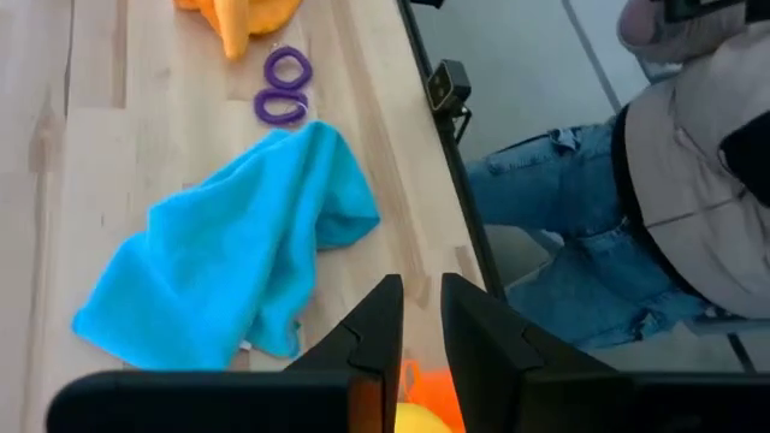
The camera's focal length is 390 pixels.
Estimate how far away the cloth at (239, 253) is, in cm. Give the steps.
Actual size ≈ 13.3 cm
Endpoints: (160, 202), (308, 298)
Size in pixels = √((308 − 160)² + (298 − 202)²) = 176 px
Distance from the camera = focal length × actual size ÷ size in pixels = 390 × 13.3 ÷ 176 = 29.5 cm
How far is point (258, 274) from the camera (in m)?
0.294
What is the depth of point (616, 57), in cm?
230.5
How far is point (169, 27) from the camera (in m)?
0.404
